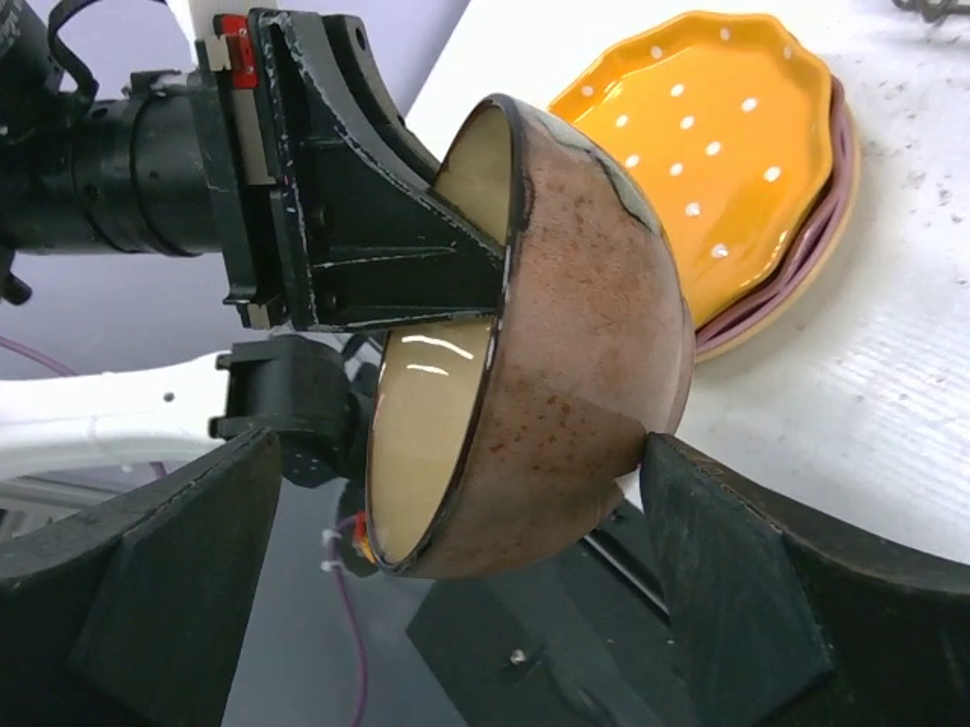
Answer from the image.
Judging by the image, which way, down or up, should the brown bowl seen at (528, 394) go to reach the orange white-dotted scalloped plate seen at (697, 99)? -> up
Someone wants to drag the orange white-dotted scalloped plate seen at (697, 99) to the brown bowl seen at (528, 394). Do they drag it right or left in the picture? -> left
The brown bowl seen at (528, 394) stays put while the orange white-dotted scalloped plate seen at (697, 99) is moved to it. Is that move closer to the camera or farther from the camera? -> closer
